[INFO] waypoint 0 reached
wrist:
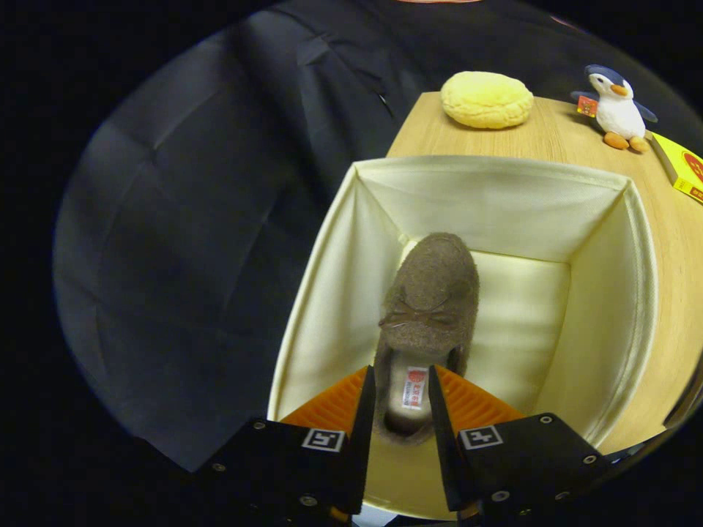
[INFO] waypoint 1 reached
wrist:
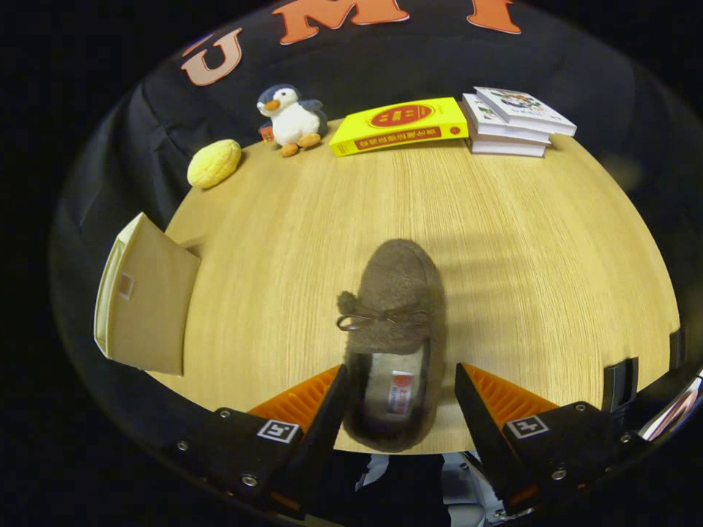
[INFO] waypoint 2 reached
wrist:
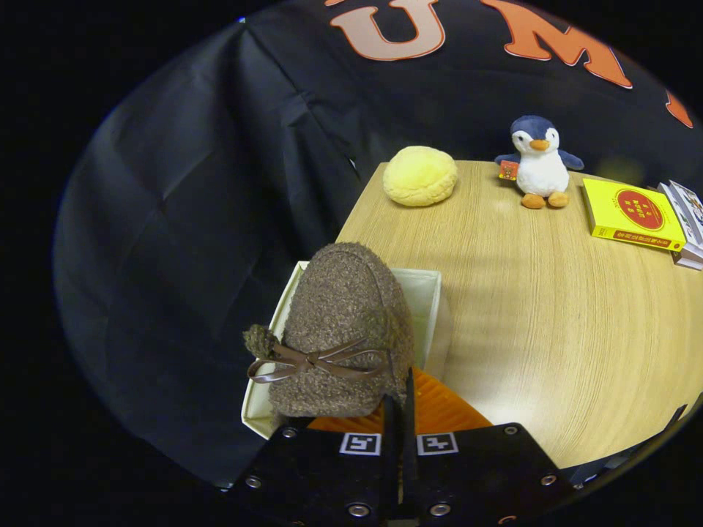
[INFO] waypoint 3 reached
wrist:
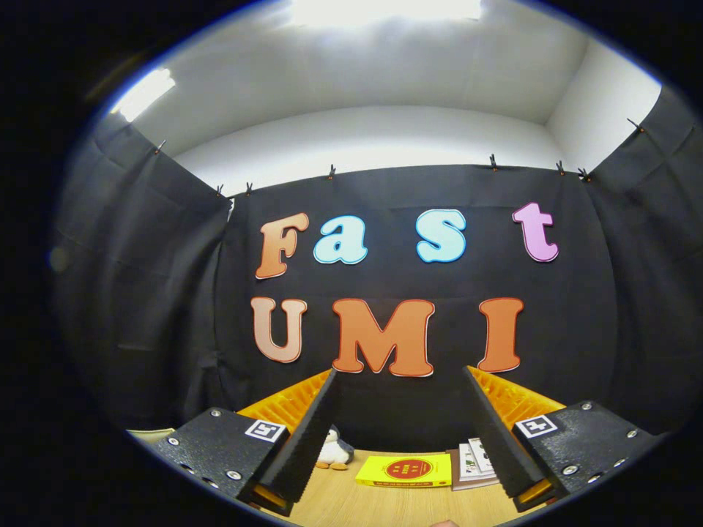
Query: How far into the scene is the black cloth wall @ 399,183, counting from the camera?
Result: 100.0 centimetres
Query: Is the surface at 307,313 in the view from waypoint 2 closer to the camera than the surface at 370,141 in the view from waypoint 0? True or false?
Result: true
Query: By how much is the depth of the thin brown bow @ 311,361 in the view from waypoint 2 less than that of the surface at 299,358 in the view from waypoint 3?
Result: 78.9 centimetres
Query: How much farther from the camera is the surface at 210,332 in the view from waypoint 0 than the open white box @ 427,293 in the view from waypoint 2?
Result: 28.0 centimetres
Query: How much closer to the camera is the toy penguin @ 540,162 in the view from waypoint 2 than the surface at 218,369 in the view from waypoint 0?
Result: 17.7 centimetres
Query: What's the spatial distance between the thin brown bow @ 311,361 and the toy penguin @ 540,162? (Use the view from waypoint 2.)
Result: 53.8 centimetres
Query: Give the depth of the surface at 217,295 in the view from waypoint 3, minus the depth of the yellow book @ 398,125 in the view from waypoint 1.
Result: 80.7 centimetres
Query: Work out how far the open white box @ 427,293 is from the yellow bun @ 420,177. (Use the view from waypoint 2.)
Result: 33.6 centimetres
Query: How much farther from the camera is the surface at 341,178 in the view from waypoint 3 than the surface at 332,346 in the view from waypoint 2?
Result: 102.1 centimetres
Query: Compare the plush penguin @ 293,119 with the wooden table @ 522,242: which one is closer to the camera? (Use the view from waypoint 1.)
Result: the wooden table
